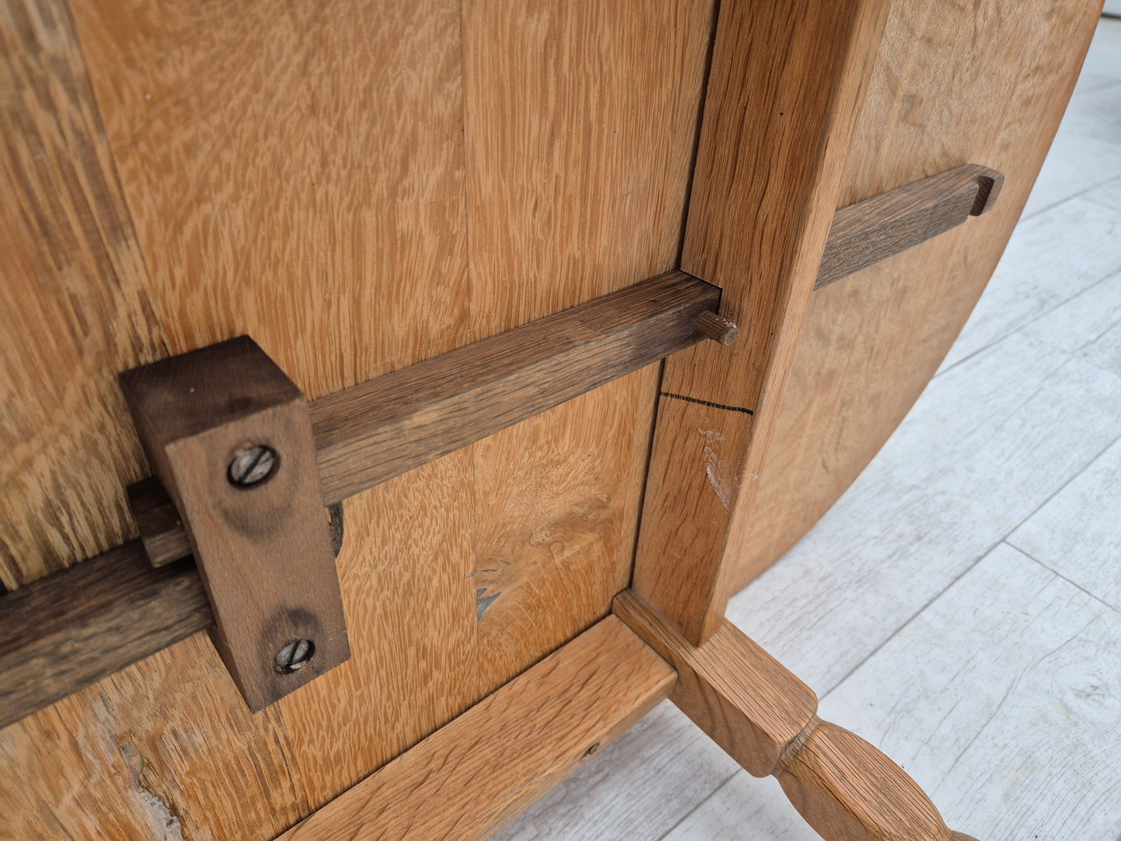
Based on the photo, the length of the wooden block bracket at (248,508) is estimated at 11.0cm.
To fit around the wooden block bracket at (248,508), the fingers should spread 4.3cm.
